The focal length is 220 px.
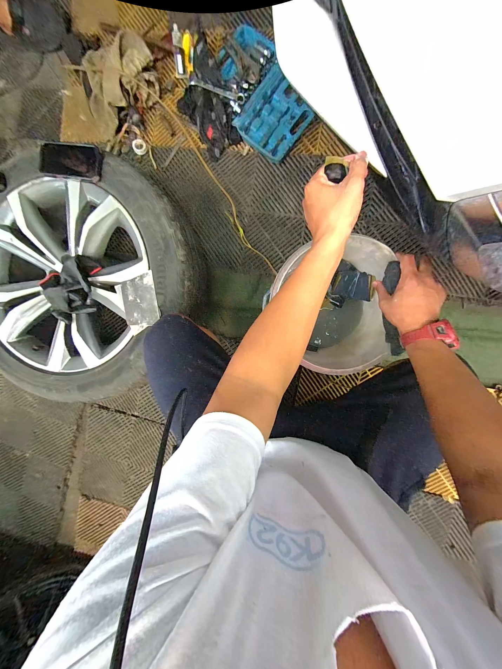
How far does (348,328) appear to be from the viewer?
651 mm

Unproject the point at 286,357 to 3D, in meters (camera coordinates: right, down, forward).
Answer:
(0.046, 0.030, 0.287)

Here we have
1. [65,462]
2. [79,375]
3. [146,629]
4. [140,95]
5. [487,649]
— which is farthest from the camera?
[65,462]

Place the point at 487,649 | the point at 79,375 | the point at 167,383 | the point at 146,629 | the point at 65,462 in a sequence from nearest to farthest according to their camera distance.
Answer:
the point at 146,629 < the point at 487,649 < the point at 167,383 < the point at 79,375 < the point at 65,462

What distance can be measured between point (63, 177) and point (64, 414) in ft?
2.813

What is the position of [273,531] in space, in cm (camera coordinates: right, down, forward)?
(2.2, 19.5, 21.7)

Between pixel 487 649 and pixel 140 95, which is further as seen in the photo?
pixel 140 95

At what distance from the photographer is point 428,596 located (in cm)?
17.8

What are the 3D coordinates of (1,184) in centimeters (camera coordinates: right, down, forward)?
(-68.3, -41.2, 60.2)

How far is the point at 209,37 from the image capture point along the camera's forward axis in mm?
736

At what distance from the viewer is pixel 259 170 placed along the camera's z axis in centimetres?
75.6

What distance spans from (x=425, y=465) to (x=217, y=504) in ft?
1.446

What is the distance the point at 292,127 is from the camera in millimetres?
710

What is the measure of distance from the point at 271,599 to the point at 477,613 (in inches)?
6.67

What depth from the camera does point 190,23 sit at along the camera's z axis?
0.726 meters

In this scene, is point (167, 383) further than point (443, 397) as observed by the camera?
Yes

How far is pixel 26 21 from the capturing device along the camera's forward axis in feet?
2.469

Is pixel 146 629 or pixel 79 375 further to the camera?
pixel 79 375

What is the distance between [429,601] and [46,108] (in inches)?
61.91

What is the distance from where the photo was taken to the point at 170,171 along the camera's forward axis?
79.2 centimetres

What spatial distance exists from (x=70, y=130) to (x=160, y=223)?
724 mm

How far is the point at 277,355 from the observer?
0.282 meters

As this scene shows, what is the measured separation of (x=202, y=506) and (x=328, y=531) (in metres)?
0.127
